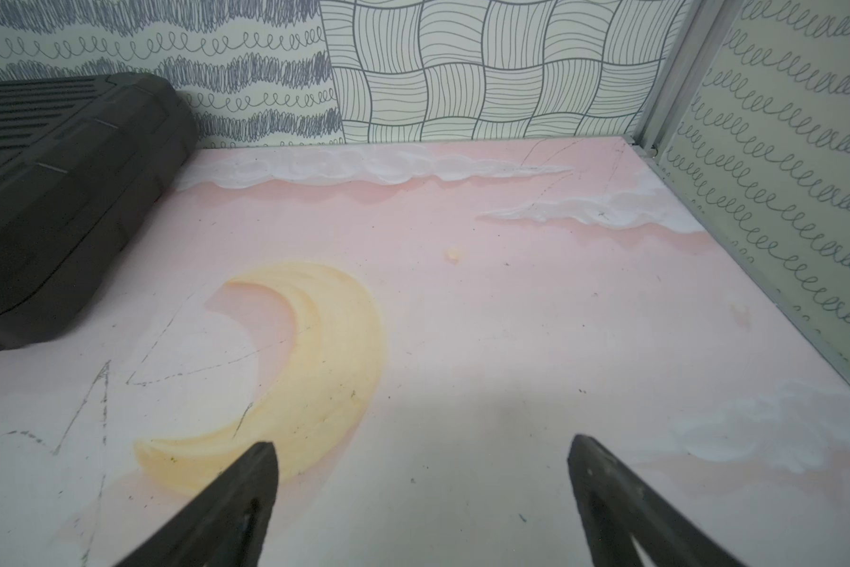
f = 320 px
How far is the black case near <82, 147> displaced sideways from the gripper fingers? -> 10in to the left
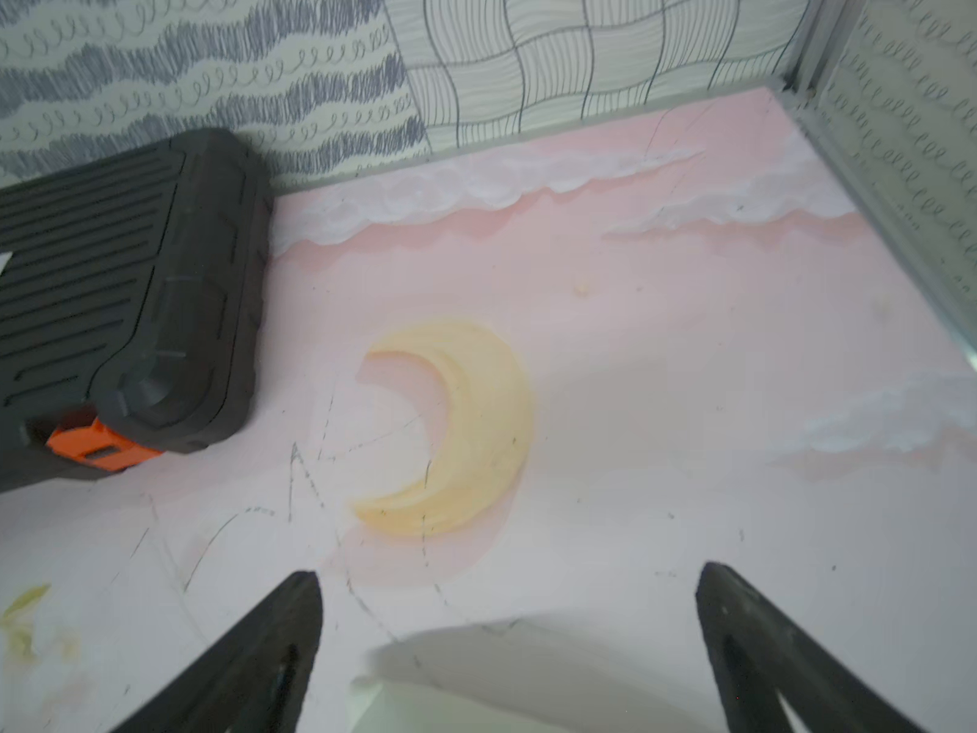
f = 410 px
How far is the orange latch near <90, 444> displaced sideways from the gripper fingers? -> 10in to the left
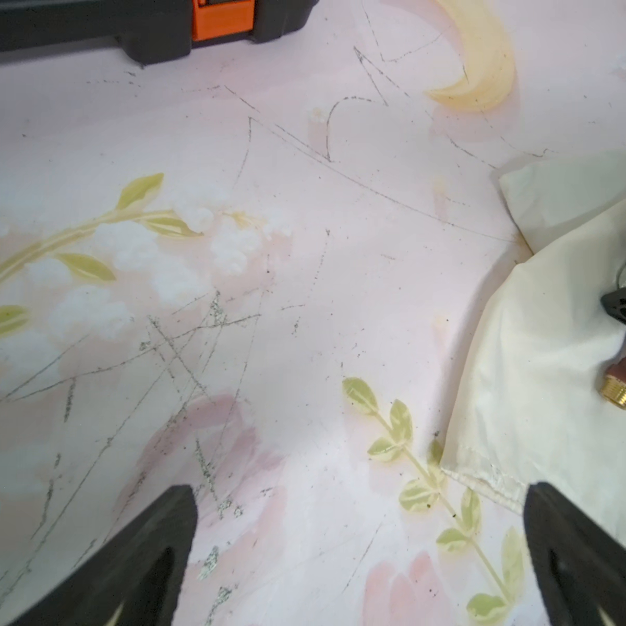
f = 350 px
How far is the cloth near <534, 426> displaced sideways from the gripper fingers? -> 5in to the right
